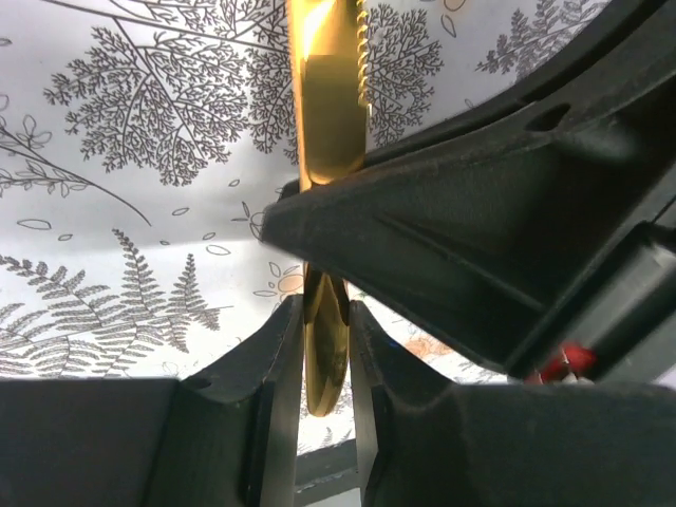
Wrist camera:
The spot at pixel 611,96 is 3.0 inches above the table.
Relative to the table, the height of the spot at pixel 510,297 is 3.1 inches.
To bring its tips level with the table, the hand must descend 1.5 inches.
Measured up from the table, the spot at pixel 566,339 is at 3.7 inches.
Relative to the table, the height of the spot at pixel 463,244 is 2.6 inches.
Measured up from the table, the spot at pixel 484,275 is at 2.9 inches.
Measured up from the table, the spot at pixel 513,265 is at 3.0 inches.
